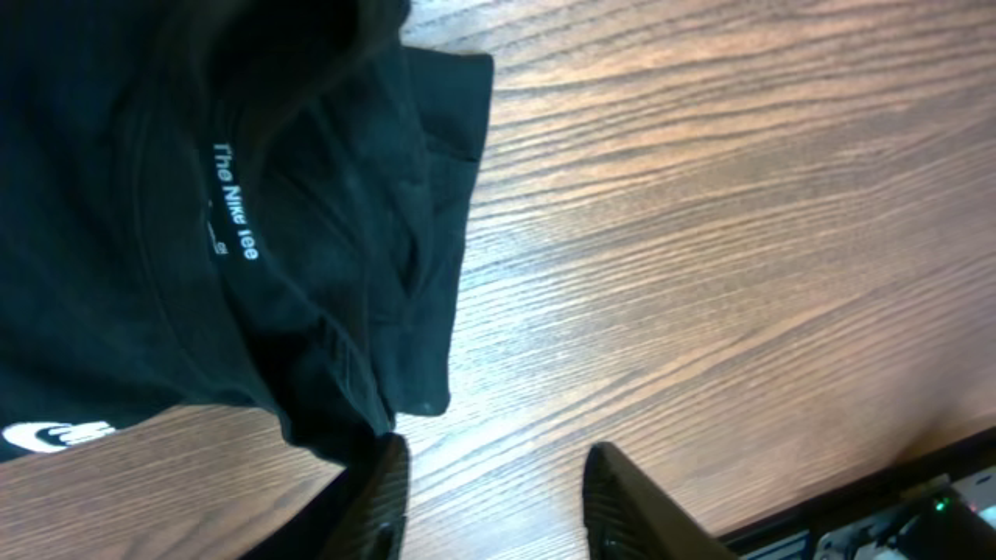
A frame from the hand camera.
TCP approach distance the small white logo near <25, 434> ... 6 centimetres.
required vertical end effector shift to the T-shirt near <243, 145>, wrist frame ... Up by 4 centimetres.
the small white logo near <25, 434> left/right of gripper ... Left.
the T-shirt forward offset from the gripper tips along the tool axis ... 9 centimetres.
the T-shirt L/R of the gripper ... Left.
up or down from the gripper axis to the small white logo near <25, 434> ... Down.
